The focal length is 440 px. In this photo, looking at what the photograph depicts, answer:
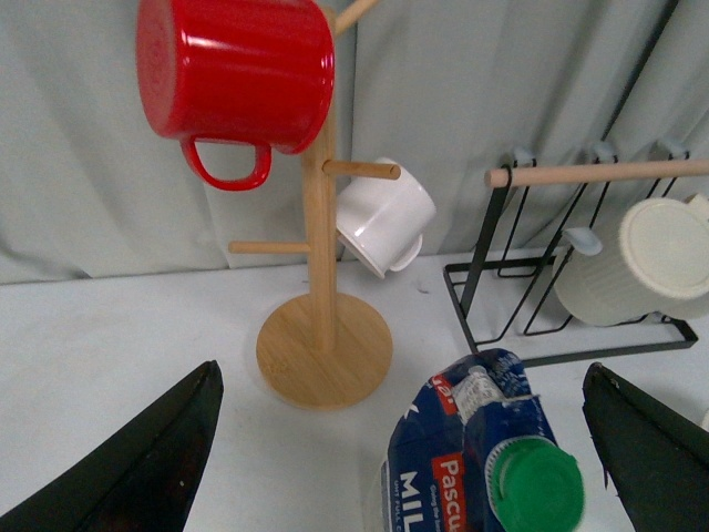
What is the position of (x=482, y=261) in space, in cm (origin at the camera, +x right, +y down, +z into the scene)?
(10.9, -1.0, 37.6)

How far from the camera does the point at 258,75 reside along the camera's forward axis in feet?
0.603

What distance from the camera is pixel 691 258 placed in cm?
29.8

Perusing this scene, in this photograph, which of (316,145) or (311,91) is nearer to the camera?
(311,91)

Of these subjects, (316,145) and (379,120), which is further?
(379,120)

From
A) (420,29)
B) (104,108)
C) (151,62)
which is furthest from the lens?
(104,108)

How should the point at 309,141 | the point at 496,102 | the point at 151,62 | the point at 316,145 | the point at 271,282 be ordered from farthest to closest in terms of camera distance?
the point at 271,282 > the point at 496,102 > the point at 316,145 > the point at 309,141 > the point at 151,62

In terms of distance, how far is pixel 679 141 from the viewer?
0.398m

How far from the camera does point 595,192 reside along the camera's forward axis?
40.8 cm

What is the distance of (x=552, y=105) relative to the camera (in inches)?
14.26

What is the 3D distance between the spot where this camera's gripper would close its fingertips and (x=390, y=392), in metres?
0.302

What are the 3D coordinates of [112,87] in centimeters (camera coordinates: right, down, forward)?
(-16.4, -12.6, 29.7)

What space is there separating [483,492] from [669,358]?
1.230 ft

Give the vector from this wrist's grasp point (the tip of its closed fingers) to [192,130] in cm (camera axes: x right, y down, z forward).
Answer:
(-7.9, -8.3, 8.8)

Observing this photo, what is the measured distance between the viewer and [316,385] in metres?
0.379

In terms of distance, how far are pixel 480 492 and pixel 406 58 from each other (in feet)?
0.865

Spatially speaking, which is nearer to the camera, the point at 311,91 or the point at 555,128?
the point at 311,91

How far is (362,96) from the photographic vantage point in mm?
318

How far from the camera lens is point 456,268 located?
481 millimetres

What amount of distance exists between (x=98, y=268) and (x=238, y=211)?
0.176 metres

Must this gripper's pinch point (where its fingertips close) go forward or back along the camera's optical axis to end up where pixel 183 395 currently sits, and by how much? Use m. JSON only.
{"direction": "back", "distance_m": 0.017}

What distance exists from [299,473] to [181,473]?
286mm

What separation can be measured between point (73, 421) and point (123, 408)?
0.039 metres

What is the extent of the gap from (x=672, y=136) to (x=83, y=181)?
0.508m

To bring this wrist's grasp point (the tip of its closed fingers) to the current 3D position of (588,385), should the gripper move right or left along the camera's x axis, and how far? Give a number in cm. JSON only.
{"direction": "right", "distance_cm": 4.3}

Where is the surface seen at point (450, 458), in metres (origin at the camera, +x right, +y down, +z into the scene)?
(0.046, 0.088, 0.210)

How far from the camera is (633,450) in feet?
0.274
